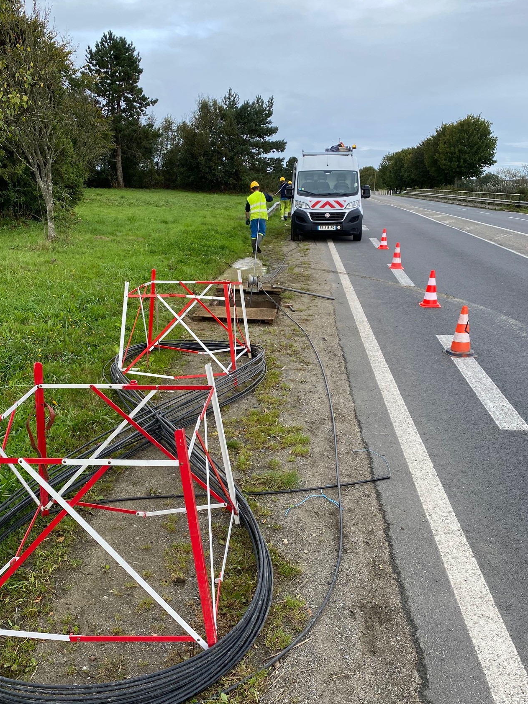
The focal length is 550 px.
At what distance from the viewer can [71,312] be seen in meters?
8.22

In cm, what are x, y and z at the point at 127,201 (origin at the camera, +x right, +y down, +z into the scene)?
(-815, -899, 3335)

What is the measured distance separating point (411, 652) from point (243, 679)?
82 cm

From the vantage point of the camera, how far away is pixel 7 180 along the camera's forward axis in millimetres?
17975

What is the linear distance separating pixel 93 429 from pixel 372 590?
9.70 ft

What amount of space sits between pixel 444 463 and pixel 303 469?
44.5 inches

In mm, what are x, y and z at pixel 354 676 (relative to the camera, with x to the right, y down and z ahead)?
(419, 1508, 2495)

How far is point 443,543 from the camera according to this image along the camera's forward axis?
340cm

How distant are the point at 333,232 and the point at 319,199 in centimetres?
107

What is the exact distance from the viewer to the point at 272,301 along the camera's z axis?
8875 mm

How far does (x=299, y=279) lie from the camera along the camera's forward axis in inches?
454

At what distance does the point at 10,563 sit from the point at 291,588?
1.52 metres

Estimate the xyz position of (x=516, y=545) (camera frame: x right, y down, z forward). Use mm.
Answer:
(1576, 1209, 3394)

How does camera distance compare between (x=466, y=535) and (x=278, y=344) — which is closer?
(x=466, y=535)

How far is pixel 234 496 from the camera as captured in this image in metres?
3.55

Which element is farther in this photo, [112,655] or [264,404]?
[264,404]

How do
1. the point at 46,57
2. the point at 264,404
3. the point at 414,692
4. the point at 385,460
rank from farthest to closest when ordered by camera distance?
the point at 46,57 > the point at 264,404 > the point at 385,460 > the point at 414,692

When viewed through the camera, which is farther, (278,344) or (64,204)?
(64,204)

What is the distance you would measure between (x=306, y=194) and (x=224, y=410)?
12.7 m

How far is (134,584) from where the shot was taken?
316cm

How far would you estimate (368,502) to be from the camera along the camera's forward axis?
12.6ft

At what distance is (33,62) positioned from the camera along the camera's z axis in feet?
41.8

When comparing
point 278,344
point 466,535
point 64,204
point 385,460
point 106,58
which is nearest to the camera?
point 466,535
